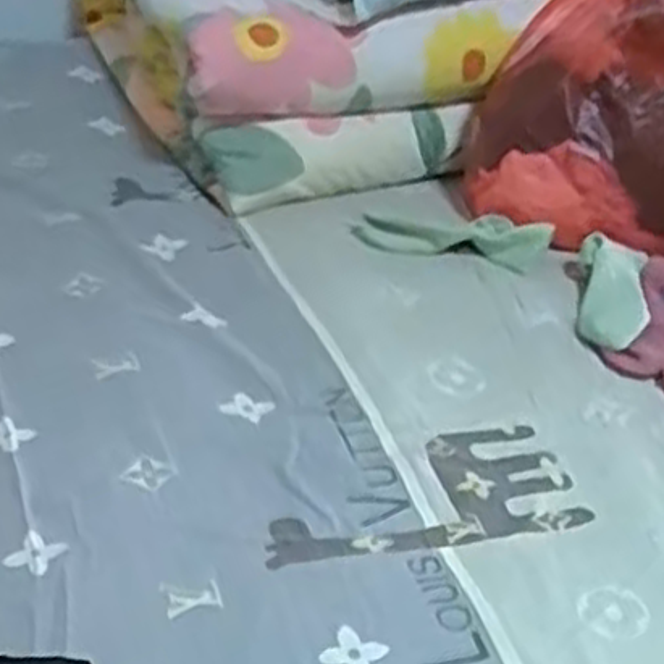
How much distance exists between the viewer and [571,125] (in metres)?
1.125

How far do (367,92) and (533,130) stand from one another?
18.6 centimetres

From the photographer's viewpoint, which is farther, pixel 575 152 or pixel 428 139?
pixel 428 139

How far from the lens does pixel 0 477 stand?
885 mm

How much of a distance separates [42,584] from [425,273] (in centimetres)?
54.7

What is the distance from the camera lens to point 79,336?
1.042 metres

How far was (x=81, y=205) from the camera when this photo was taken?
1.236 meters

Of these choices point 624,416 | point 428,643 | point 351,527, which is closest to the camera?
point 428,643

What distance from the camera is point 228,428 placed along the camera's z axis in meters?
0.962

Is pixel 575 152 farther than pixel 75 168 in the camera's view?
No

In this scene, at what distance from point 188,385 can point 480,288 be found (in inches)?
13.16

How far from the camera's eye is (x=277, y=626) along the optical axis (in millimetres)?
789

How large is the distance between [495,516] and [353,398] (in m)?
0.164

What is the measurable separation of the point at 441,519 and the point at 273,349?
0.240m

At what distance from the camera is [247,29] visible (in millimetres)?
1159

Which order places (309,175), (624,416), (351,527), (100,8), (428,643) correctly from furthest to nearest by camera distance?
1. (100,8)
2. (309,175)
3. (624,416)
4. (351,527)
5. (428,643)

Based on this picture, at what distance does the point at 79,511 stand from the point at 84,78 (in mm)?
763

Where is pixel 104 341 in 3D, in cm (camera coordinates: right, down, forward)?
(-21.9, 0.9, 103.6)

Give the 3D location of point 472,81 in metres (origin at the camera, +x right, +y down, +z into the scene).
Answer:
(0.151, -0.274, 1.264)

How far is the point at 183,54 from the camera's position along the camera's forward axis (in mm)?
1254

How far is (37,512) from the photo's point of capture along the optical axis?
33.02 inches

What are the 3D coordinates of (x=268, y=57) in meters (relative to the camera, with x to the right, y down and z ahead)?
(-0.069, -0.286, 1.174)

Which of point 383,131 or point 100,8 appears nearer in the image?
point 383,131
